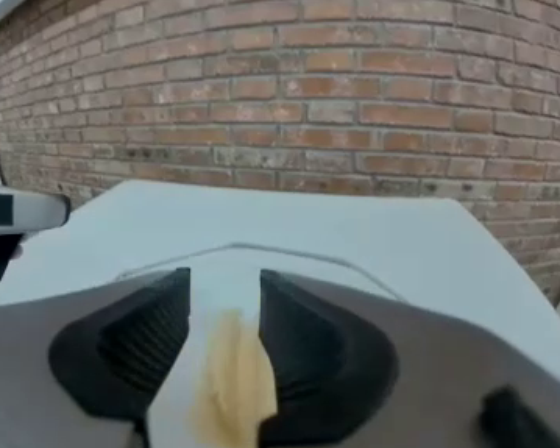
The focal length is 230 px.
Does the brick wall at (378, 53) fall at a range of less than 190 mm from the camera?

Nope

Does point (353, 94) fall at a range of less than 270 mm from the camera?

Nope

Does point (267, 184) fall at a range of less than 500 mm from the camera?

Nope

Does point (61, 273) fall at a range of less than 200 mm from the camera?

Nope

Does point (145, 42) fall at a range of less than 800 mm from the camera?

Yep

